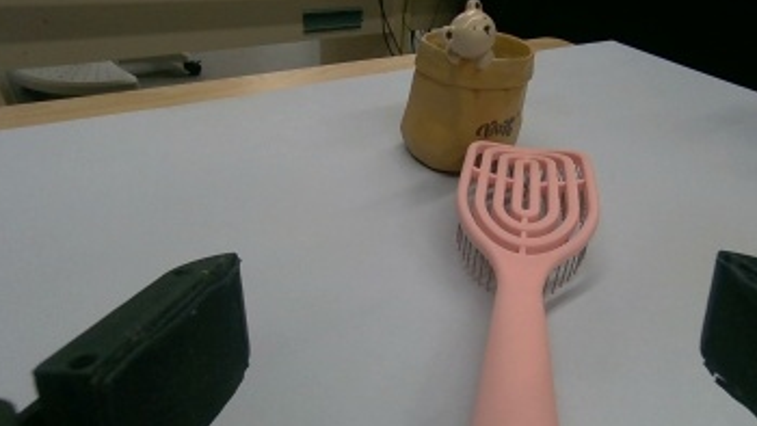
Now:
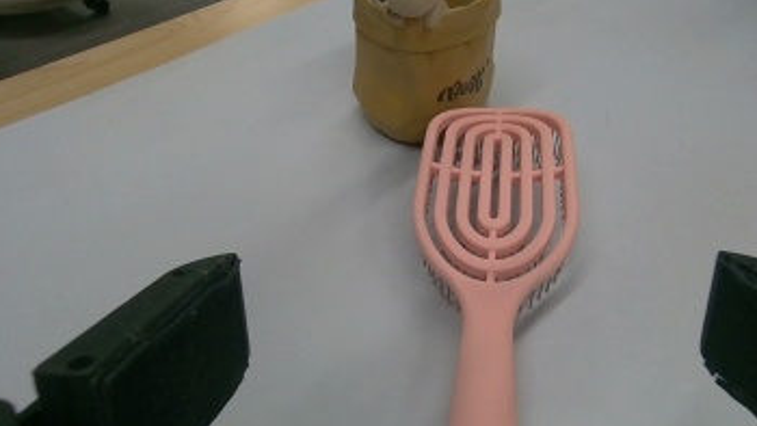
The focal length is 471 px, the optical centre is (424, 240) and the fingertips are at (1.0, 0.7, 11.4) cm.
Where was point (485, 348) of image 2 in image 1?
[519, 306]
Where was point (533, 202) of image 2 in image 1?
[559, 202]
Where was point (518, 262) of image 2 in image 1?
[546, 241]
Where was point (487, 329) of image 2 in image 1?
[521, 291]
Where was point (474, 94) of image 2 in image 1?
[505, 137]
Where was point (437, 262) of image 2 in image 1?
[477, 234]
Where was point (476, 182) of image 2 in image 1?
[510, 186]
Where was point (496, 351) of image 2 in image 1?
[530, 309]
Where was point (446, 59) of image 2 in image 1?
[488, 99]
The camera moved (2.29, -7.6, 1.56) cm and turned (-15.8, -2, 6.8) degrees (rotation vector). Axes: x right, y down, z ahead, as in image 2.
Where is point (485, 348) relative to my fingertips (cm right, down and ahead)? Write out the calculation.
Same point in image 1: (519, 306)
Lens distortion: small
Corrected for the turn = (519, 306) rotated by (15.8, 2, -6.8) degrees = (536, 163)
Parallax in y = 163 - 348 = -185 px
Pixels from centre = 163 - 240 = -77 px
Depth = (focal length * move down - pixels from centre * move ahead) / parallax = (471 * (-7.6) - (-77) * 1.56) / (-185) = (-3579.6 - (-120.12)) / (-185) = -3459.48 / (-185) = 18.7 cm
Right of the camera = (x - centre x) * depth / focal length = (485 - 424) * 18.7 / 471 = 2.4 cm
Down from the camera = (y - centre y) * depth / focal length = (348 - 240) * 18.7 / 471 = 4.3 cm
Offset = (right, down, depth) - fingertips = (2.4, 4.3, 18.7) - (1.0, 0.7, 11.4) = (1.4, 3.6, 7.3) cm
Between the fingers? no
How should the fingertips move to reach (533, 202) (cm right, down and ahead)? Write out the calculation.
Same point in image 1: (559, 202)
Lens distortion: small
Corrected for the turn = (559, 202) rotated by (15.8, 2, -6.8) degrees = (573, 45)
Parallax in y = 45 - 202 = -157 px
Pixels from centre = 45 - 240 = -195 px
Depth = (focal length * move down - pixels from centre * move ahead) / parallax = (471 * (-7.6) - (-195) * 1.56) / (-157) = (-3579.6 - (-304.2)) / (-157) = -3275.4 / (-157) = 20.9 cm
Right of the camera = (x - centre x) * depth / focal length = (533 - 424) * 20.9 / 471 = 4.8 cm
Down from the camera = (y - centre y) * depth / focal length = (202 - 240) * 20.9 / 471 = -1.7 cm
Offset = (right, down, depth) - fingertips = (4.8, -1.7, 20.9) - (1.0, 0.7, 11.4) = (3.8, -2.4, 9.5) cm
Between the fingers? no
